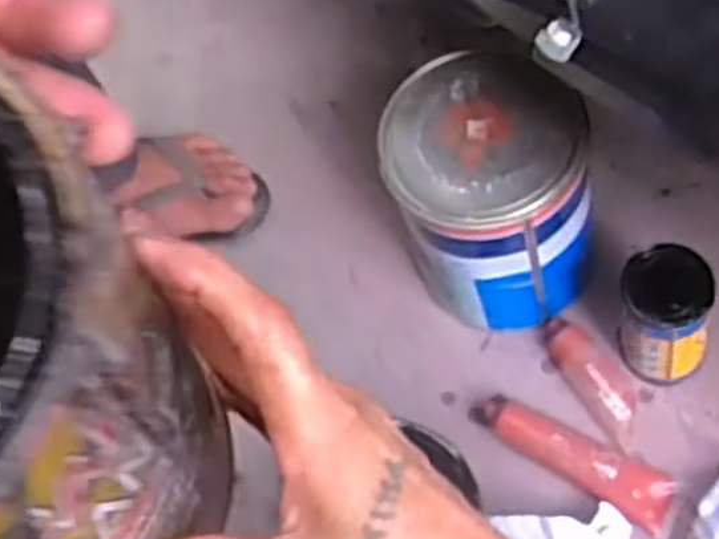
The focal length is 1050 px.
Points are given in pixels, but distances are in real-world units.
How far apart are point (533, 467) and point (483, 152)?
260mm

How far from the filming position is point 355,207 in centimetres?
103.7

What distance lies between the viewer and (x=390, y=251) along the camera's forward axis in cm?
101.0

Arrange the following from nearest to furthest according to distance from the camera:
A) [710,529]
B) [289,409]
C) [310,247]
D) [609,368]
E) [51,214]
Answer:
[51,214] → [289,409] → [710,529] → [609,368] → [310,247]

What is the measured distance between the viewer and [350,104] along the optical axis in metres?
1.051

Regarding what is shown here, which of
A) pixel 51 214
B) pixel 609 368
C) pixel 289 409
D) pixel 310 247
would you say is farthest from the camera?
pixel 310 247

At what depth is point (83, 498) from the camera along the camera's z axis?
282mm

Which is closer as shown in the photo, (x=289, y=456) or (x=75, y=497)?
(x=75, y=497)

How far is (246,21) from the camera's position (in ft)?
3.706

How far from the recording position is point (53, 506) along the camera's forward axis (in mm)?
271

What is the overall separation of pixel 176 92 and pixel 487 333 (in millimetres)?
455

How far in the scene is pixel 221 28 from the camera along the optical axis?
1139 mm

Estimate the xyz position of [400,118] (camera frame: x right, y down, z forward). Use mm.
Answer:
(32, -117, 811)

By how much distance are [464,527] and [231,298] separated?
0.106 m

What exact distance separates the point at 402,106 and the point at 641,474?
35.2 centimetres

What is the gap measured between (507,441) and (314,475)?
0.553 m

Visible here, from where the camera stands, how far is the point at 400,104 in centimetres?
81.9

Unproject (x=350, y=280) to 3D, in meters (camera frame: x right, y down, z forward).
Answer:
(-0.007, 0.010, 1.026)

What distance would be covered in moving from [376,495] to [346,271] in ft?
2.310

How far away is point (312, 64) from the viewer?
108.9 centimetres

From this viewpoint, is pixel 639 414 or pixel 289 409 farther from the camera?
pixel 639 414

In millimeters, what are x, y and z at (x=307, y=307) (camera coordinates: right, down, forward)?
(-48, 36, 1041)

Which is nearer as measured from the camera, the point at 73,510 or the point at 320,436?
the point at 73,510
